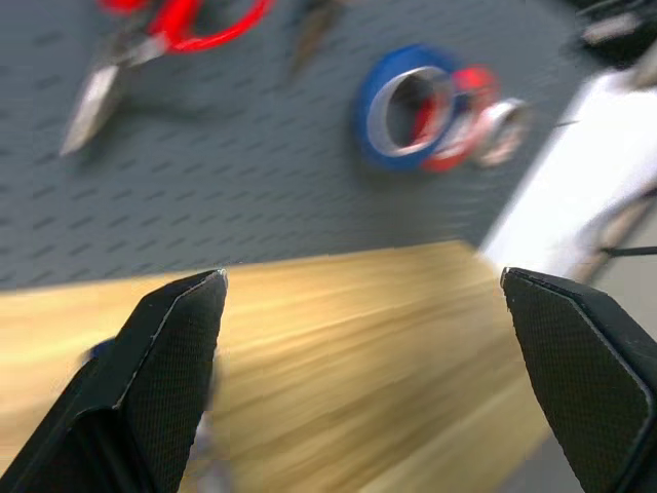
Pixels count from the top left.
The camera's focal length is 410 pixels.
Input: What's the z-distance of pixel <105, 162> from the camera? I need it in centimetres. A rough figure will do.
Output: Looks like 28 cm.
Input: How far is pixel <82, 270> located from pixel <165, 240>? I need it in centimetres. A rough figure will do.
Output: Straight line: 7 cm.
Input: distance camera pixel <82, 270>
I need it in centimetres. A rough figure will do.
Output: Roughly 32 cm from the viewpoint.
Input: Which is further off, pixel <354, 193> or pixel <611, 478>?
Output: Pixel <354, 193> is the farther one.
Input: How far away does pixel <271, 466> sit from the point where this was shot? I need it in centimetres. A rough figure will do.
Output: Maybe 25 cm.
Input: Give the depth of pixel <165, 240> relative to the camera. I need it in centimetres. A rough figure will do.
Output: 35 cm or so.
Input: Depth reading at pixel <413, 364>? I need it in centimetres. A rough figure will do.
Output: Roughly 38 cm.
